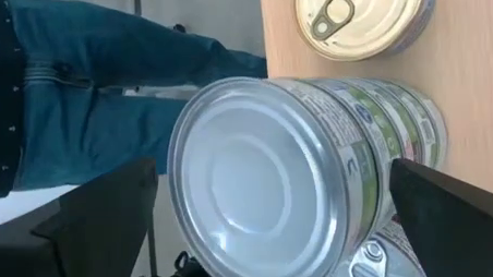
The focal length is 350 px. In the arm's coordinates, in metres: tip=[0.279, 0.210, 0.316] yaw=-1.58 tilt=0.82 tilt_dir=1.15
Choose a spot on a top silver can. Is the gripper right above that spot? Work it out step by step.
Top silver can: at (260, 205)
Spot straight below the gripper: (292, 165)
Offset right in the picture ≈ -0.014 m
Offset up in the picture ≈ -0.016 m
Picture right, in the arm's axes = (cos(yaw), sin(yaw)) = (cos(-1.58), sin(-1.58)) = (-0.009, -1.000)
Picture up, in the arm's axes = (-sin(yaw), cos(yaw)) = (1.000, -0.009)
Move = offset right × picture right + offset up × picture up = -0.014 × (-0.009, -1.000) + (-0.016) × (1.000, -0.009) = (-0.016, 0.014) m
Goal = tip + move = (0.279, 0.210) + (-0.016, 0.014) = (0.263, 0.224) m
Length of the move = √((-0.016)² + 0.014²) = 0.021 m
Lined up (within 0.02 m)? 0.021 ≥ 0.02, so no
